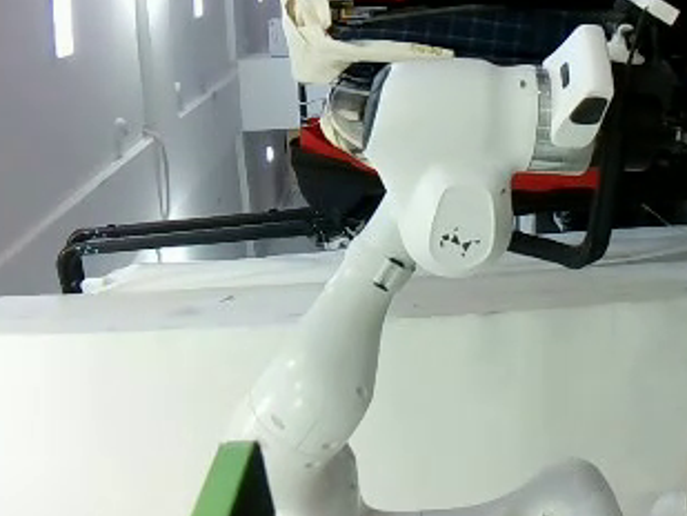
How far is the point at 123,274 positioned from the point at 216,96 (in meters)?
3.04

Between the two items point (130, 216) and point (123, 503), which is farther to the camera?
point (130, 216)

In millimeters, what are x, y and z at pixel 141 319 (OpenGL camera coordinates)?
(-513, -155, -1997)

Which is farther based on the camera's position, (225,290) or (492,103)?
(225,290)

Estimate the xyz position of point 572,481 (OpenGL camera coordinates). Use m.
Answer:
(0.258, -0.261, -0.882)

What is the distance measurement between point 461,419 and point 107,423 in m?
0.90

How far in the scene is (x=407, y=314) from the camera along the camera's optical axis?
75.01 inches

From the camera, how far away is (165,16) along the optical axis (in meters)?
4.21

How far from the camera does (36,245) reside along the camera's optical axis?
2.75m

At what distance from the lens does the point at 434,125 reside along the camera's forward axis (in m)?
0.59

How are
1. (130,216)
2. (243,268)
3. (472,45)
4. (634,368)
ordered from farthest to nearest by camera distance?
(130,216)
(243,268)
(634,368)
(472,45)

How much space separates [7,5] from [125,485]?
1610mm

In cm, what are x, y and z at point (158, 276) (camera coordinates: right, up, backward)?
(-55.5, -5.9, -238.0)

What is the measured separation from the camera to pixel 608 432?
196.3 centimetres

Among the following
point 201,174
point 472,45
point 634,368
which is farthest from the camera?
point 201,174

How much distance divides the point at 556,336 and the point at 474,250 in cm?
133.7

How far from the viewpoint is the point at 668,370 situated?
1906 millimetres

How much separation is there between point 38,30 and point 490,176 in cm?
260.3

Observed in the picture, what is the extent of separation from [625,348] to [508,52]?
0.77 m

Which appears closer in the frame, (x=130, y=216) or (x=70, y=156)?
(x=70, y=156)

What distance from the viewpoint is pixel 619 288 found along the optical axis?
194.6 cm

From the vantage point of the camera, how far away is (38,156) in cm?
279.9

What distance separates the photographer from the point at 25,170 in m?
2.68
